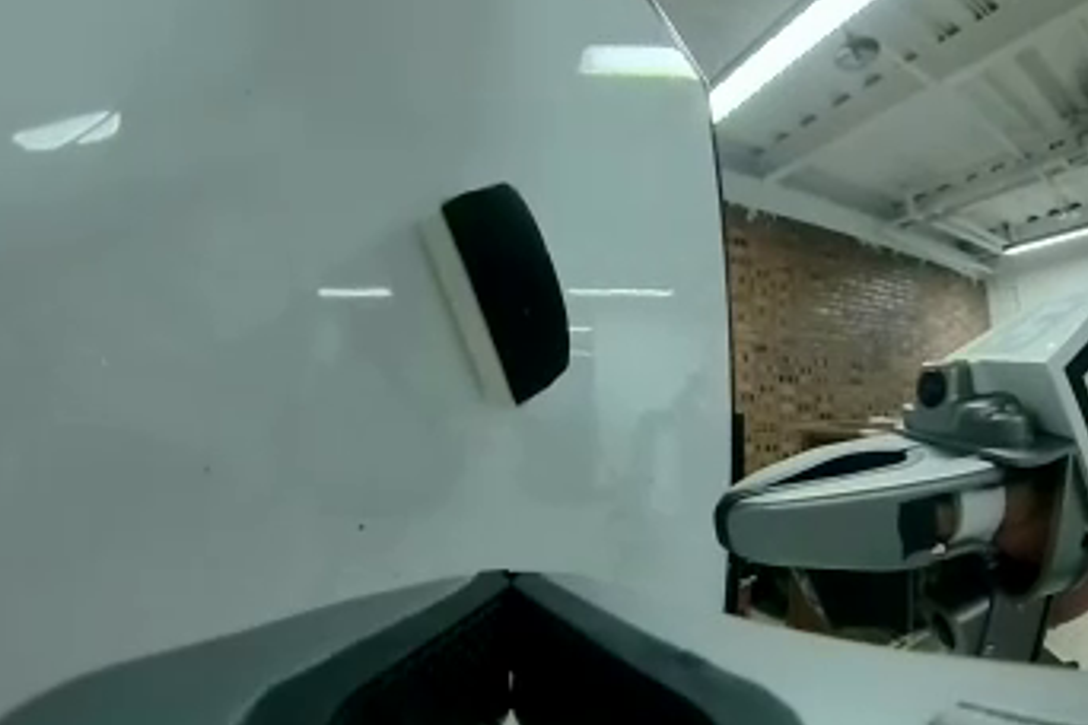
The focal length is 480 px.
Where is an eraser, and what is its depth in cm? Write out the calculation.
Location: (504, 297)
Edges: (465, 195), (542, 393)
Size in the image = sqrt((542 - 465)**2 + (393 - 195)**2) = 212 px
True size ~ 11.8 cm
Distance from the camera = focal length * true size / size in the image = 480 * 11.8 / 212 = 26.7 cm
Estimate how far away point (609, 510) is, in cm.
37.8
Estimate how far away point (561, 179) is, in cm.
35.8
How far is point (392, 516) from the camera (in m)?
0.218
